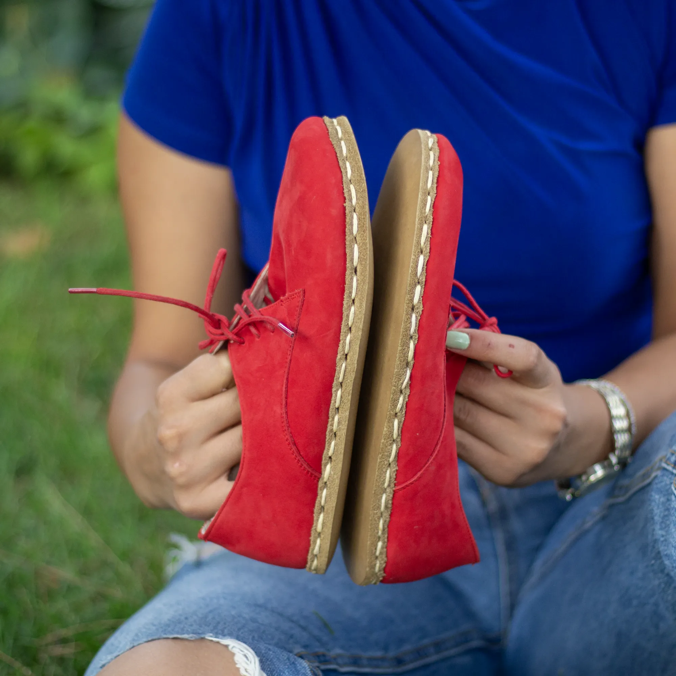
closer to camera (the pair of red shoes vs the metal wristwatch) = the pair of red shoes
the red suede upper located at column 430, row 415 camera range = 63 centimeters
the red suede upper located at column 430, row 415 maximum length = 24 centimeters
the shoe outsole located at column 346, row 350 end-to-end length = 24 centimeters
